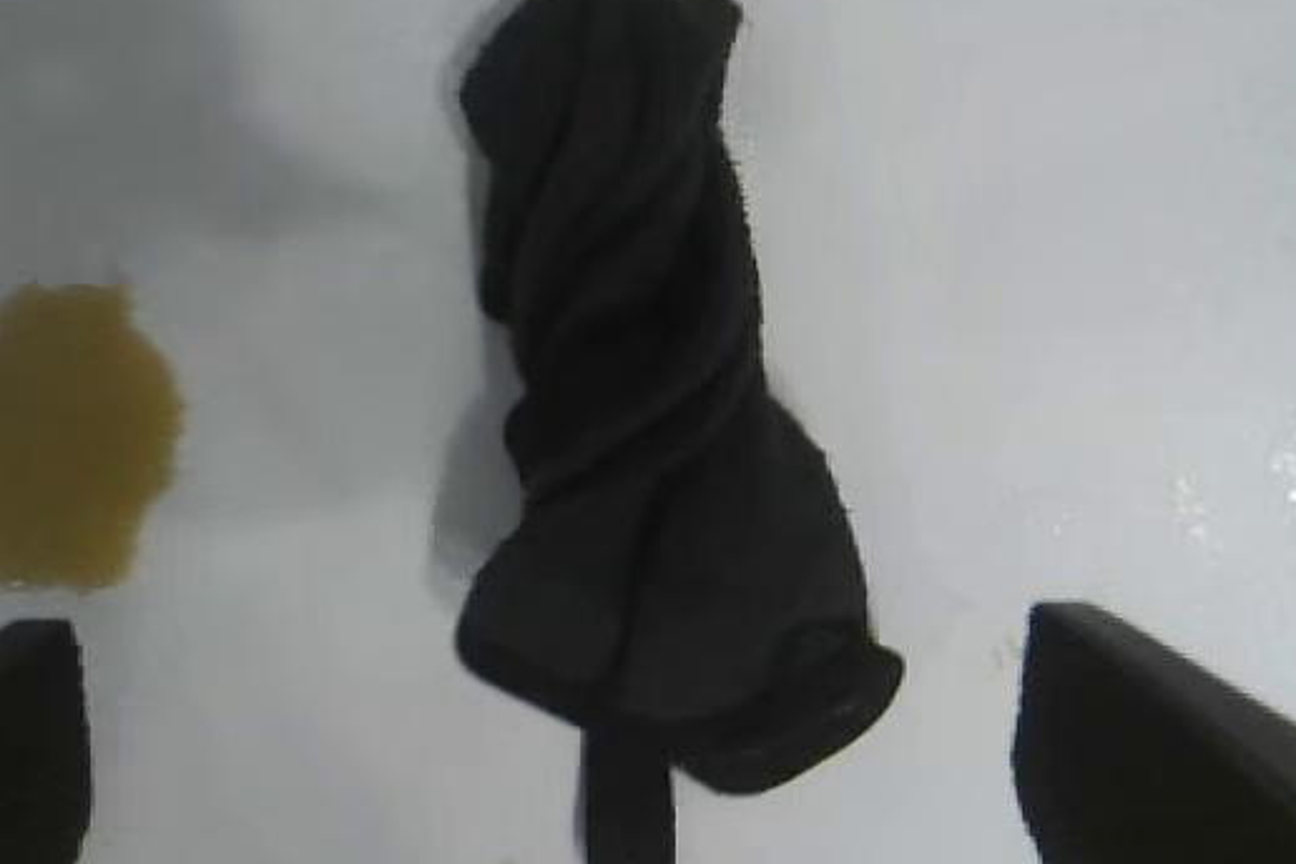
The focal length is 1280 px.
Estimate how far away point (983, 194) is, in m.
0.220
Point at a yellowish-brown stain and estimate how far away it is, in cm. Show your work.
Position in the image: (54, 435)
Opposite edges: (50, 585), (61, 286)
Apparent size = sqrt((61 - 50)^2 + (585 - 286)^2) = 299 px
Physical size: about 5.7 cm
Distance from the camera = focal length * physical size / apparent size = 1280 * 5.7 / 299 = 24.4 cm
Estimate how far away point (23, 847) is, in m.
0.108
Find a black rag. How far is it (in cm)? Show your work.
Position in the image: (674, 594)
Opposite edges: (519, 8), (712, 786)
Apparent size = sqrt((712 - 519)^2 + (786 - 8)^2) = 802 px
Physical size: about 13.4 cm
Distance from the camera = focal length * physical size / apparent size = 1280 * 13.4 / 802 = 21.4 cm
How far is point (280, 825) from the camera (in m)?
0.244
